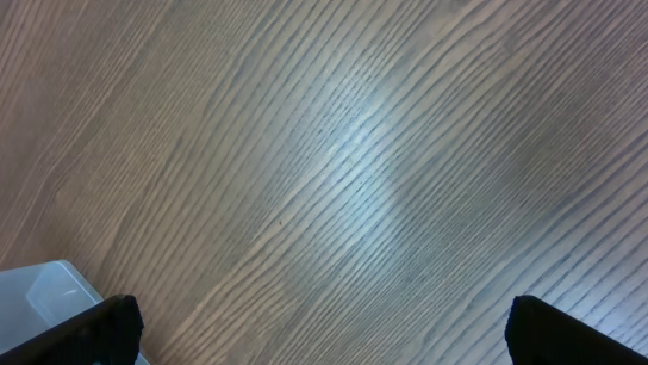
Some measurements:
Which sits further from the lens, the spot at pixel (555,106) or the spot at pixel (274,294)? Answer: The spot at pixel (274,294)
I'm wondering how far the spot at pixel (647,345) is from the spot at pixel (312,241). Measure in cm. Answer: 26.2 cm
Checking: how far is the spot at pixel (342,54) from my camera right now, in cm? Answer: 32.6 cm
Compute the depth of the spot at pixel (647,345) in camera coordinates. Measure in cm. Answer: 28.4 cm
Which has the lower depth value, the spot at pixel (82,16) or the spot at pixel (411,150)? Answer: The spot at pixel (411,150)
